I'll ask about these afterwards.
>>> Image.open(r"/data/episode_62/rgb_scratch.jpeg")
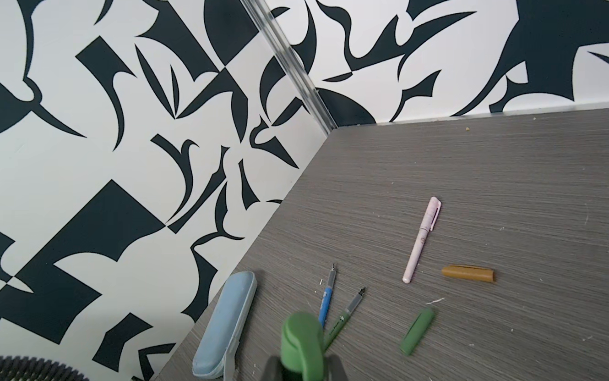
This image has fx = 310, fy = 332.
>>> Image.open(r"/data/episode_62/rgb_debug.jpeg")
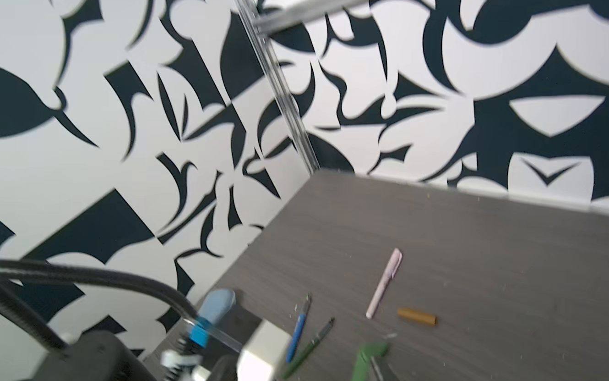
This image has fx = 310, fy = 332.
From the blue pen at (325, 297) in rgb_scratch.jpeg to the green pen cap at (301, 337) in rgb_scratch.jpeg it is 40.8 cm.
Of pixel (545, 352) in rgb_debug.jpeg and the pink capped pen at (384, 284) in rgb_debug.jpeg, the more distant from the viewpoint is the pink capped pen at (384, 284) in rgb_debug.jpeg.
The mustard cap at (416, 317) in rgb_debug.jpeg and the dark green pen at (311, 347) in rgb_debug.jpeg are 17.9 cm apart.
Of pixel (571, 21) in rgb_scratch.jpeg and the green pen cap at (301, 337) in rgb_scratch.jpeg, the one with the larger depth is pixel (571, 21) in rgb_scratch.jpeg.
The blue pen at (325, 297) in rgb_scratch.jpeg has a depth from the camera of 47.4 cm.
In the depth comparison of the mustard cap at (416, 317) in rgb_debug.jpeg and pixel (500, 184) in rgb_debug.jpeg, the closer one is the mustard cap at (416, 317) in rgb_debug.jpeg.
